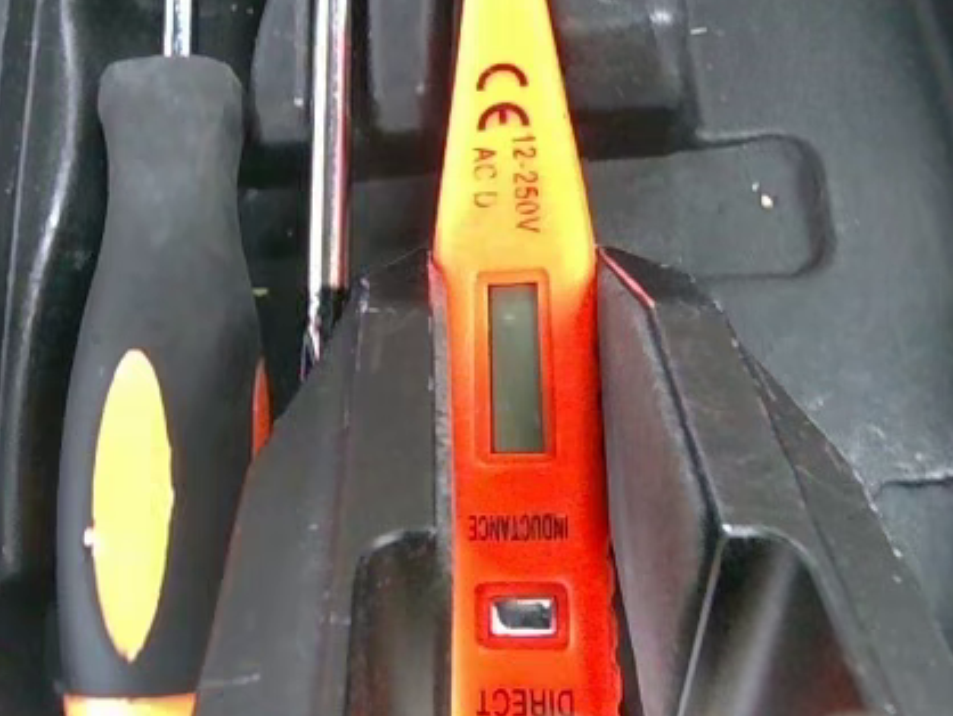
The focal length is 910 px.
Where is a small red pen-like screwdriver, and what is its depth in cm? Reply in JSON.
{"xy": [511, 343], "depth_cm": 9.0}
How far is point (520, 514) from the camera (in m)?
0.085
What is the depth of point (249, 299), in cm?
10.4
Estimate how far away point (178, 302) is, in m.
0.101
